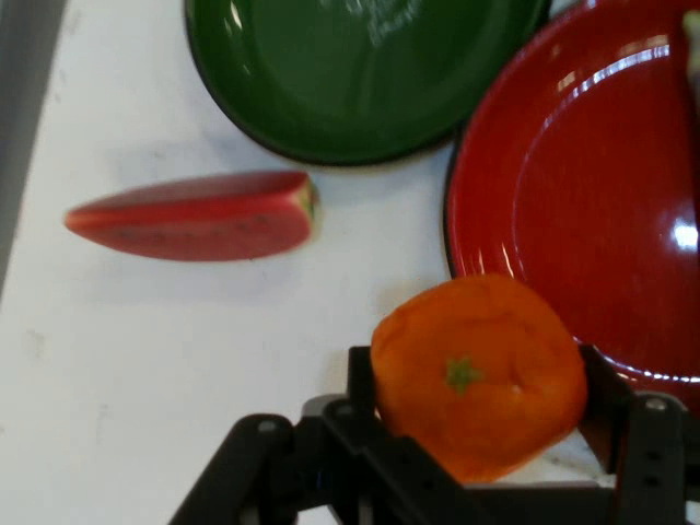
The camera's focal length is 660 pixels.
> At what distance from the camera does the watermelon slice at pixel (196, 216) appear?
36.4 centimetres
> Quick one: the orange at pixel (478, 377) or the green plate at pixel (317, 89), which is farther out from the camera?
The green plate
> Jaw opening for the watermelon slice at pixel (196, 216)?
5.1 centimetres
